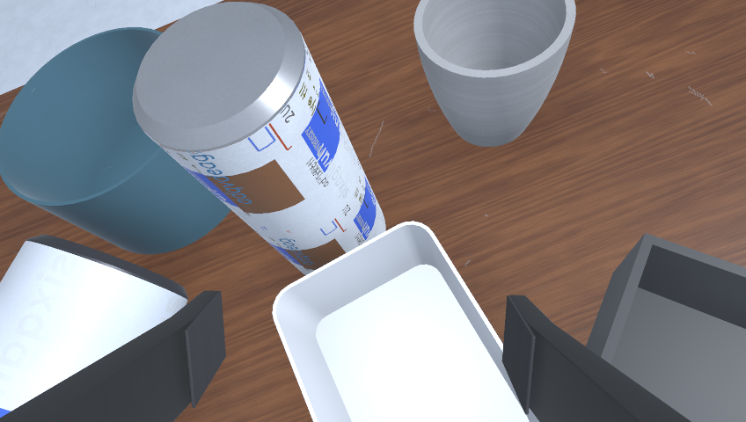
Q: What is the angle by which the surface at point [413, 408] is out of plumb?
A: 90°.
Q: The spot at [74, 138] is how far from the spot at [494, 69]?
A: 247 mm.
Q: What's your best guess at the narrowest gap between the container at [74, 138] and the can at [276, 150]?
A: 39 mm.
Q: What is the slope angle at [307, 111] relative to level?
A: 90°.
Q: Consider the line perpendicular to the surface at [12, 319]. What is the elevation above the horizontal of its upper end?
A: 85°.
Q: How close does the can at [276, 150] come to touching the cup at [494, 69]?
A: 48 mm.
